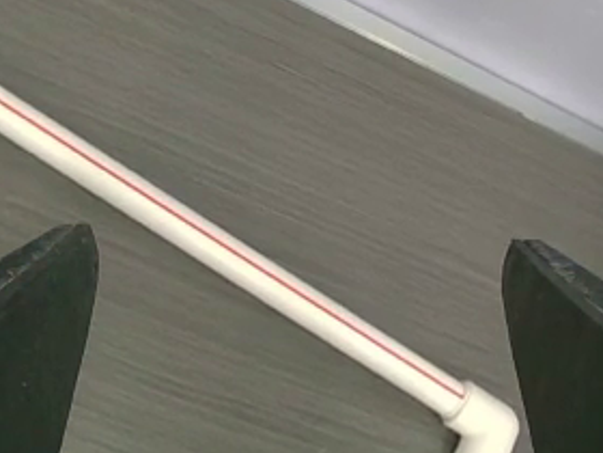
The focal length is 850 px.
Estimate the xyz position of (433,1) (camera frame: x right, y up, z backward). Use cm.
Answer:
(10.4, 17.7, -64.8)

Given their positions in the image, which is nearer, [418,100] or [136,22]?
[136,22]

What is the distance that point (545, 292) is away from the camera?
4.92 inches

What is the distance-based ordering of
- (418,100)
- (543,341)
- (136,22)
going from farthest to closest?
1. (418,100)
2. (136,22)
3. (543,341)

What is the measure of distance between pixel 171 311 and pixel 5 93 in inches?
6.77

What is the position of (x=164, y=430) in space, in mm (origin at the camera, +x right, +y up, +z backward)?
(-83, -122, -525)

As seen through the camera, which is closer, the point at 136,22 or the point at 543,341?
the point at 543,341

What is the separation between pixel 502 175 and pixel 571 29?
124mm

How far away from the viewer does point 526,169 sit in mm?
670

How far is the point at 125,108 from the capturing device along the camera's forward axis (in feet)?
1.875

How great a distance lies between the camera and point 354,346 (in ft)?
1.838

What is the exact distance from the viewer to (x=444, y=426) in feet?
1.920

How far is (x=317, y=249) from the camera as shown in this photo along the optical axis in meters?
0.590

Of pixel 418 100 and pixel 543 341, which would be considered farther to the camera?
pixel 418 100

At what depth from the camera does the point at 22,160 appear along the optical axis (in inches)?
21.24

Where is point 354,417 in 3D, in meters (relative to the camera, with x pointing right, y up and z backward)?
(0.035, -0.124, -0.566)

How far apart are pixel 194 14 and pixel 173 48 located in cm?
3.5

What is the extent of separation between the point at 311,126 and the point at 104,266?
0.181 m

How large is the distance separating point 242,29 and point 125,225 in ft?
0.577

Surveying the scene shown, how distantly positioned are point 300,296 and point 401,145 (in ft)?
0.509

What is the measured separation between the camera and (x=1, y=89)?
0.524 m

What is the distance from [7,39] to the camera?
557mm

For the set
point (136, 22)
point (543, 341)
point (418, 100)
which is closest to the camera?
point (543, 341)
